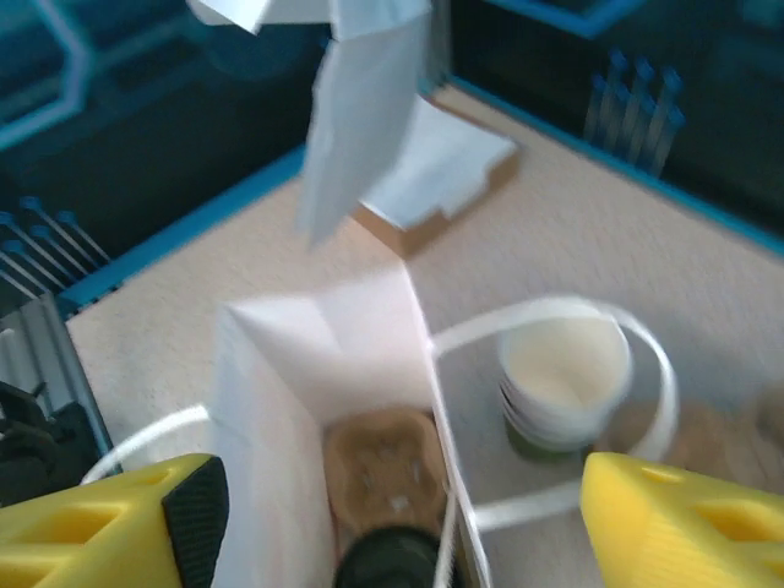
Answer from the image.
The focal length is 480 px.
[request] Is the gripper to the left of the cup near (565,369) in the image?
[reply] Yep.
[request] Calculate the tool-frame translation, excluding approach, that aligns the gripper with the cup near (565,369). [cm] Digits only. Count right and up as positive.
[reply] (12.0, -12.4)
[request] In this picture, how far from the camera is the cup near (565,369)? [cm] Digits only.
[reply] 34.2
